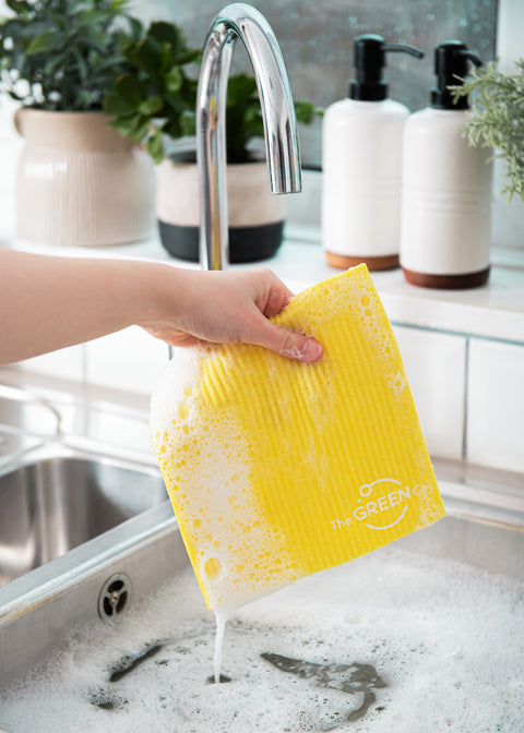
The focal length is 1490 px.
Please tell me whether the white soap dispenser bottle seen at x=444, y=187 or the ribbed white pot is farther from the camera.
ribbed white pot
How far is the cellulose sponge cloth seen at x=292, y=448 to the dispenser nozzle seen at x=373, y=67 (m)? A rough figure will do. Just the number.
0.4
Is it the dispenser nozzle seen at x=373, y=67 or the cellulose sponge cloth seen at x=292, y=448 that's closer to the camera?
cellulose sponge cloth
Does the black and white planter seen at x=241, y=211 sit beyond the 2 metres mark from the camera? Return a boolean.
false
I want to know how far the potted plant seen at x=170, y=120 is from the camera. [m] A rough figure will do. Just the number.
1.4
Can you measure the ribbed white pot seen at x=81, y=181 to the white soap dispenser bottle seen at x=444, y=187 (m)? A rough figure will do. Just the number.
0.4
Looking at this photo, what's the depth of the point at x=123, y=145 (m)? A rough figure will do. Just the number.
1.4
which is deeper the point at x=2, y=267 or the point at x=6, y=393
point at x=6, y=393
